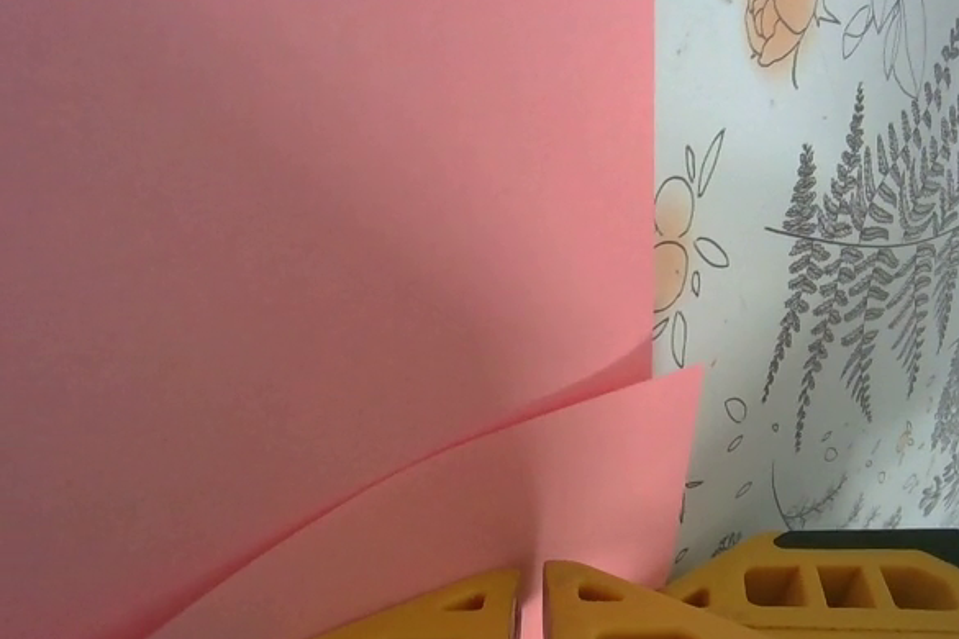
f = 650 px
In the plane normal to the approach direction, the tool must move to align with the pink paper at x=581, y=482 by 1 cm to the right and 2 cm up.
